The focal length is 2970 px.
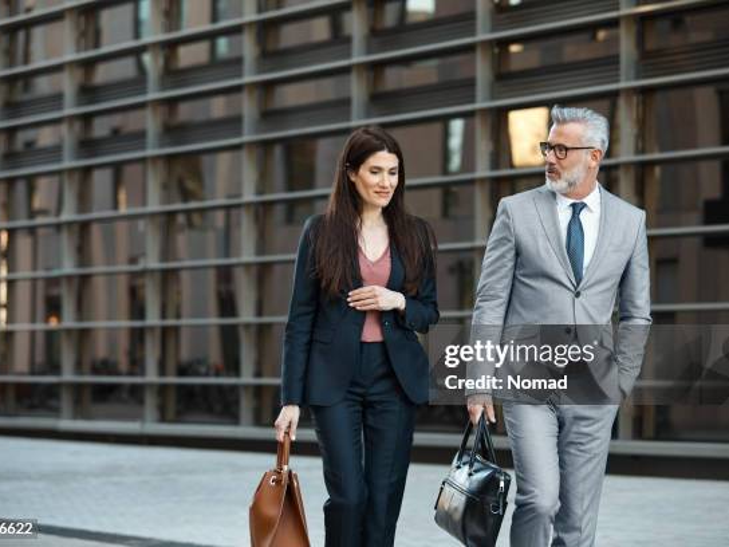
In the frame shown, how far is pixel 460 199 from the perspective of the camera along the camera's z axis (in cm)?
3093

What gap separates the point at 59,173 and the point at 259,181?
5474 millimetres

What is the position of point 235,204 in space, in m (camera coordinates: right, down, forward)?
(-1.54, -0.82, 35.25)

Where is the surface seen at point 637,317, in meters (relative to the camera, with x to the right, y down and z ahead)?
(1.00, 0.16, 10.85)

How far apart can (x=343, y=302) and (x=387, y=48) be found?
2159cm

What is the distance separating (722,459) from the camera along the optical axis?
1035 inches

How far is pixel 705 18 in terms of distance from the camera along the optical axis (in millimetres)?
27197

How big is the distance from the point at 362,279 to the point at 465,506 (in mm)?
962

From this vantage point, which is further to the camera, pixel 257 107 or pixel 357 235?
pixel 257 107

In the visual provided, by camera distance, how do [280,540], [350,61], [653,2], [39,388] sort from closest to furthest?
[280,540]
[653,2]
[350,61]
[39,388]

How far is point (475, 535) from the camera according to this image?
10564 mm

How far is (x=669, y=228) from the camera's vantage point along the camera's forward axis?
90.6 ft

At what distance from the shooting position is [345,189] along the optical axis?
36.4ft

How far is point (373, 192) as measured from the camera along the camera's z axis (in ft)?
35.9

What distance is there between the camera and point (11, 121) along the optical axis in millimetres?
40704

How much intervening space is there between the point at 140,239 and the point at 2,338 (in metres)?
4.21

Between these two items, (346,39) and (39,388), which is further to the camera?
(39,388)

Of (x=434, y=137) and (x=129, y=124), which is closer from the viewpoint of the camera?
(x=434, y=137)

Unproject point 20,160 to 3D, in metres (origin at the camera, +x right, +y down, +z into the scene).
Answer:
(-4.72, -1.55, 40.74)

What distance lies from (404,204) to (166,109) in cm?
2602

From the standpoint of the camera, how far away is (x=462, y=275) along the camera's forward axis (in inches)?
1208

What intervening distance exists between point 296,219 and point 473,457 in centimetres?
2336

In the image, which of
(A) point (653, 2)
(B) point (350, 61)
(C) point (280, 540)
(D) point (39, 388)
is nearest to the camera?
(C) point (280, 540)
